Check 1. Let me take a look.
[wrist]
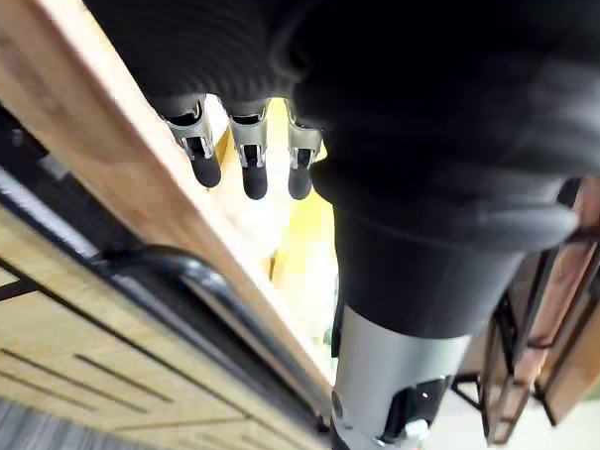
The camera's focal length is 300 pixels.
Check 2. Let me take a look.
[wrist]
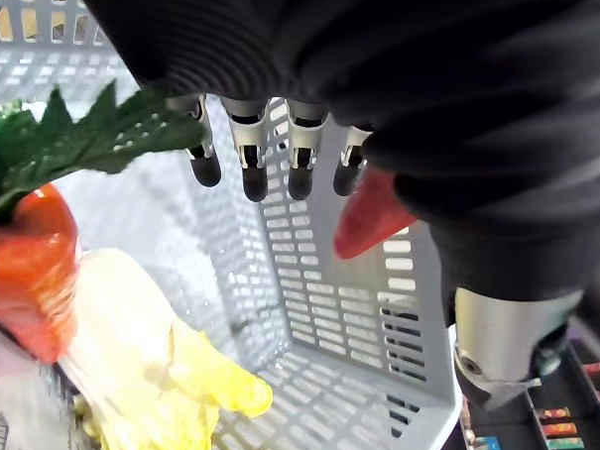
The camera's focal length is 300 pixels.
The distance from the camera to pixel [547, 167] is 64 millimeters.
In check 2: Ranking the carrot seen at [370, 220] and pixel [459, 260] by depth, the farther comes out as the carrot seen at [370, 220].
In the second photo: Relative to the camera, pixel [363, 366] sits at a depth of 315 millimeters.
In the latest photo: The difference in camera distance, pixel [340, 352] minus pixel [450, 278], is 228 millimeters.
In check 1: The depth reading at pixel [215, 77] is 76 millimeters.
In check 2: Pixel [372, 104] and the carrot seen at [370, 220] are 72 millimeters apart.
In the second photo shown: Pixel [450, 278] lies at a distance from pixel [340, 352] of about 261 millimeters.
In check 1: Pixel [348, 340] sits 77 millimeters from the camera.
